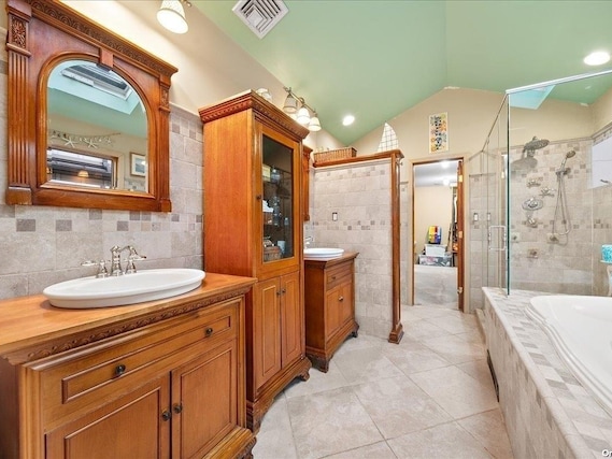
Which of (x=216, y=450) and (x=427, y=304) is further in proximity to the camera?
(x=427, y=304)

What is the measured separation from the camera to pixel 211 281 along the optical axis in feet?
4.18

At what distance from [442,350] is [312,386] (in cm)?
127

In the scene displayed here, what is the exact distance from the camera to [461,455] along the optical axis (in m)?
1.20

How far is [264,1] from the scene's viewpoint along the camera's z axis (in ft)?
5.49

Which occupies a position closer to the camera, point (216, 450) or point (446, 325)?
point (216, 450)

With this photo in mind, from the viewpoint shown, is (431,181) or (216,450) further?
(431,181)

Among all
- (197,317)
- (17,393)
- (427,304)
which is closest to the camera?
(17,393)

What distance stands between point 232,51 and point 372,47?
1.25 metres

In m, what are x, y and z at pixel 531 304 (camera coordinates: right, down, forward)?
(1.47, 0.49, 1.56)

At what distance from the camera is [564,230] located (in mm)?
2438

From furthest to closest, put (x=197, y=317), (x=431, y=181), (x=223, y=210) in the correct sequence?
(x=431, y=181)
(x=223, y=210)
(x=197, y=317)

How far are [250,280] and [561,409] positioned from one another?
125cm

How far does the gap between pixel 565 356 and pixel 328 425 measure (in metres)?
1.19

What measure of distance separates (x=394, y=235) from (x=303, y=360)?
1421 millimetres

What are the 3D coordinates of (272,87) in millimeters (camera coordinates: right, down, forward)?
(-288, -1273, 2284)

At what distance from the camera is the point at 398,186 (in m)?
2.55

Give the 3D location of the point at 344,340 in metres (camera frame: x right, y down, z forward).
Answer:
(0.39, 1.08, 2.45)

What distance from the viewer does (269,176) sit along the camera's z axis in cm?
164

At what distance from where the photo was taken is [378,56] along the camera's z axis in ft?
7.78

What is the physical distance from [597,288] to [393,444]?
2.41m

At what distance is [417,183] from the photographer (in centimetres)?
721

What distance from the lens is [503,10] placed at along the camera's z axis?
1.85 metres
